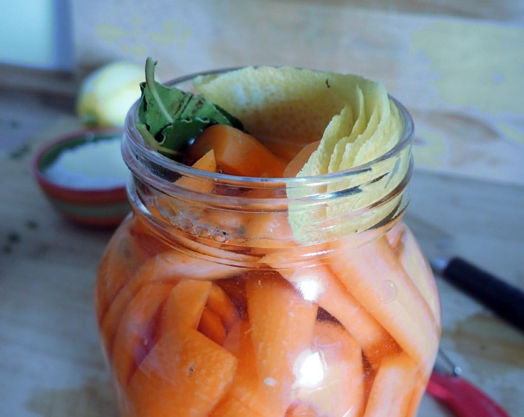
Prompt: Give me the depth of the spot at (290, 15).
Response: Close to 44.4 cm.

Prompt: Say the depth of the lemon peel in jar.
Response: The lemon peel in jar sits about 20.6 cm away.

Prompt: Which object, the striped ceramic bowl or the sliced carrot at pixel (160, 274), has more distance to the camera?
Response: Looks like the striped ceramic bowl.

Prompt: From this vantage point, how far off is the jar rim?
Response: That's 19.2 cm.

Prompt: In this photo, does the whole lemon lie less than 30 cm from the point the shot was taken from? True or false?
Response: false

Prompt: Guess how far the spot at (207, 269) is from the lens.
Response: It's roughly 21.0 cm from the lens.

